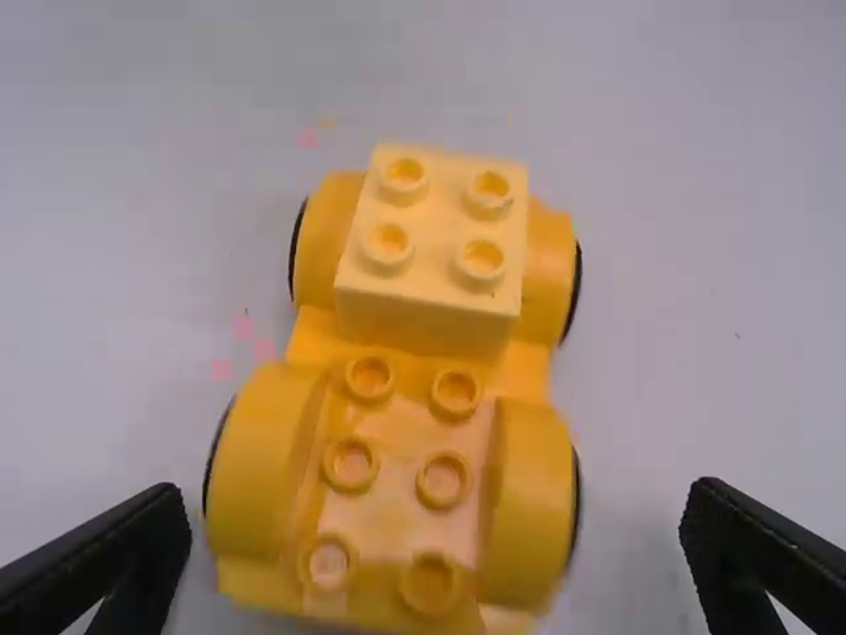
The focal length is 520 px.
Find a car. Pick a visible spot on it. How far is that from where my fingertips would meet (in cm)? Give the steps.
Where the fingertips would meet: pixel (436, 509), depth ~ 9.5 cm
Car: pixel (407, 503), depth ~ 8.5 cm
Ahead = object depth - fingertip depth = 8.5 - 9.5 = -1.0 cm
Right of the fingertips ~ -0.5 cm
Down from the fingertips ~ -0.5 cm
Straight-line distance = sqrt(ahead**2 + right**2 + down**2) = sqrt((-1.0)**2 + (-0.5)**2 + (-0.5)**2) = 1.2 cm
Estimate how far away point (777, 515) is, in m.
0.075
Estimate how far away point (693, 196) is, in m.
0.160
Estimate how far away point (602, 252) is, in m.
0.145
